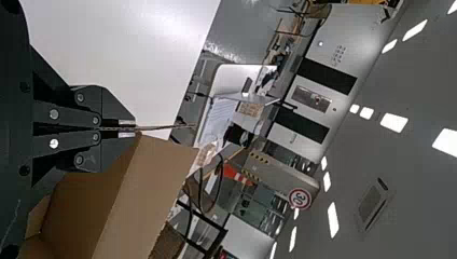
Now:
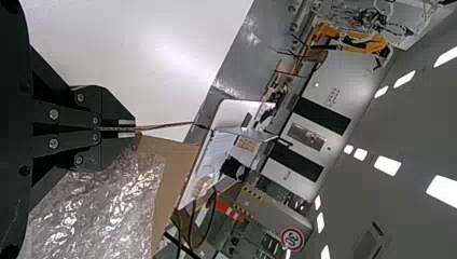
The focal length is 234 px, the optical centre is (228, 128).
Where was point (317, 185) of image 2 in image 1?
[323, 146]
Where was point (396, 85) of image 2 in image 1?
[405, 38]
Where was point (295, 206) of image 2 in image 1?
[302, 168]
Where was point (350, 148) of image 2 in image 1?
[356, 107]
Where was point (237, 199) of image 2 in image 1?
[245, 164]
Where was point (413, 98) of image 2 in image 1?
[423, 50]
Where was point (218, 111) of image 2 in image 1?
[215, 77]
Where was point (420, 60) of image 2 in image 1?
[433, 8]
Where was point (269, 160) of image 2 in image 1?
[275, 125]
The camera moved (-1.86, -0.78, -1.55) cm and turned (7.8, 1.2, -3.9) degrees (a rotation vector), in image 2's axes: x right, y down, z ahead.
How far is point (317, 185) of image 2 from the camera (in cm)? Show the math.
Same point in image 1: (323, 146)
Lens distortion: small
Without the rotation = (323, 146) rotated by (-7.8, -1.2, 3.9) degrees = (317, 185)
Shift in x = 317 - 317 = 0 px, too small to triangulate
Depth by eye ~ 939.0 cm
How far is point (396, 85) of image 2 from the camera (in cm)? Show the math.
Same point in image 1: (405, 38)
Lens distortion: small
Without the rotation = (405, 38) rotated by (-7.8, -1.2, 3.9) degrees = (395, 85)
Shift in x = 395 - 396 = -1 px, too small to triangulate
Depth by eye ~ 668.9 cm
